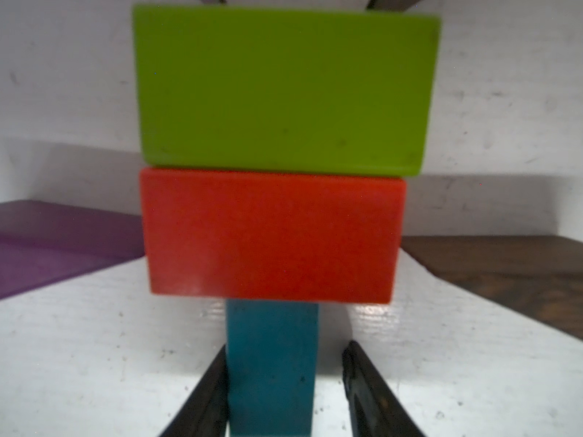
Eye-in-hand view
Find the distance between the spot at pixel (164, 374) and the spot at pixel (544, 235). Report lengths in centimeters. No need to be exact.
15 cm
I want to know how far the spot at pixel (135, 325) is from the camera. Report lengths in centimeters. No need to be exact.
9 cm or so.
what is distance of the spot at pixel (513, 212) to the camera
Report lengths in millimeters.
It's about 84 mm away.
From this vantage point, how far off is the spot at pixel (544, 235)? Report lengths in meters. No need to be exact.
0.09 m or so.
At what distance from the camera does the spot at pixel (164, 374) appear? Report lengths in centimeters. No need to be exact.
The camera is 10 cm from the spot at pixel (164, 374).
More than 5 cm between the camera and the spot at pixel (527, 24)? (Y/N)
Y
